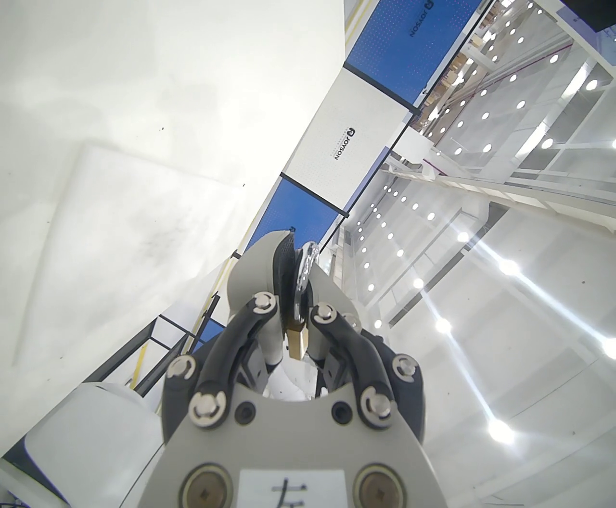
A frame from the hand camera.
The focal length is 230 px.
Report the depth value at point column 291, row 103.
about 38.4cm
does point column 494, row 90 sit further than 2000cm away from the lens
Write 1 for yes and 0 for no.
0
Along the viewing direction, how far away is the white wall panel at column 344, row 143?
about 291.5cm
